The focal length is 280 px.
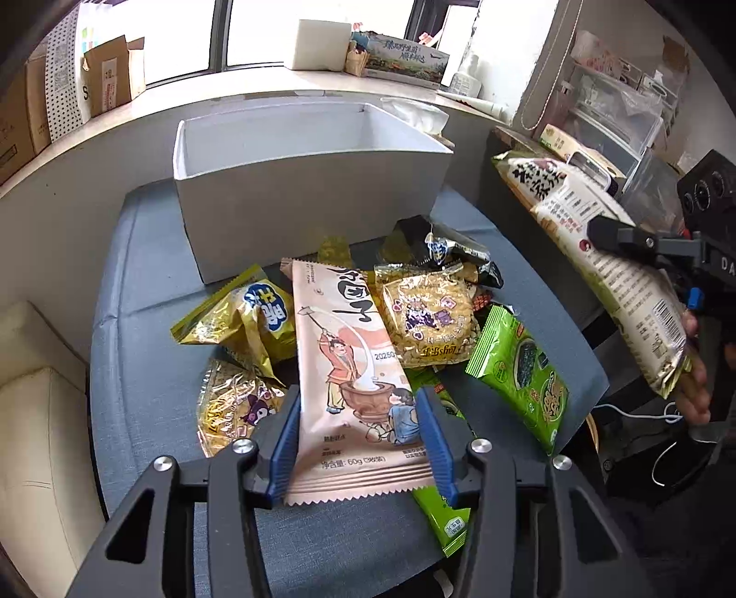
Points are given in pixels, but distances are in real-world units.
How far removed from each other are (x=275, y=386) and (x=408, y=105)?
0.473 metres

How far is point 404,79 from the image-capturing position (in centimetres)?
63.5

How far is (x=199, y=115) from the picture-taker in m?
0.308

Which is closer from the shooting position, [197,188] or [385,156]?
[197,188]

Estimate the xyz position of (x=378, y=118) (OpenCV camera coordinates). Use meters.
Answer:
(0.023, -0.307, 0.354)

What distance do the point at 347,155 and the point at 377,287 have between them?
0.122 metres

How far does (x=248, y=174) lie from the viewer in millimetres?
188

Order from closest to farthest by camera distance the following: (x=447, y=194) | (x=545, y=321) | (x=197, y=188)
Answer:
(x=197, y=188) → (x=545, y=321) → (x=447, y=194)

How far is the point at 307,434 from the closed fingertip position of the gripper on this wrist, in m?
0.040

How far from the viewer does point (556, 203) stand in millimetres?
131

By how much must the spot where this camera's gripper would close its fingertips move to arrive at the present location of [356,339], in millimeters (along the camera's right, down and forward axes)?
(-3, -24, 16)

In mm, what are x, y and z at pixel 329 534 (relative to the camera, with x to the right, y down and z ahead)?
(-24, 151, 155)

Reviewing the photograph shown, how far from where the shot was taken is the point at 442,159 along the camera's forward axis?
10.78 inches

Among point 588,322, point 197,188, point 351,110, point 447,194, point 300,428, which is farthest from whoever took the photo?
point 588,322

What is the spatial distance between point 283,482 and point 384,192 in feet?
0.919

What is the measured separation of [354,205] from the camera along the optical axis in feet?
0.903

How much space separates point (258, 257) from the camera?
26.4 centimetres

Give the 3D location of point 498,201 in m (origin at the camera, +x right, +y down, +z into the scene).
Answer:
(0.473, -0.411, 0.847)

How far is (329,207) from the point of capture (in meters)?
0.260

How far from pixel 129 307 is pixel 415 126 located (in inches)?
20.16

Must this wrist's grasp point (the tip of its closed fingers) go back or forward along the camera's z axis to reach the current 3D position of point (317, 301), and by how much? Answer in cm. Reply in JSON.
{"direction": "forward", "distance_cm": 3.3}

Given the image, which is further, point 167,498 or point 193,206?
point 193,206

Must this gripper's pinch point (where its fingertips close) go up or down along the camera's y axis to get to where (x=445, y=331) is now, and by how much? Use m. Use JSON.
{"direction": "up", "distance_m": 0.025}

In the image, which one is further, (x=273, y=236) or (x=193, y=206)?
(x=273, y=236)

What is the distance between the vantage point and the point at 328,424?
10.2 cm

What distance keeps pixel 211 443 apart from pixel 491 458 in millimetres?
166

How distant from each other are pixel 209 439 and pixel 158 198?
1.270ft
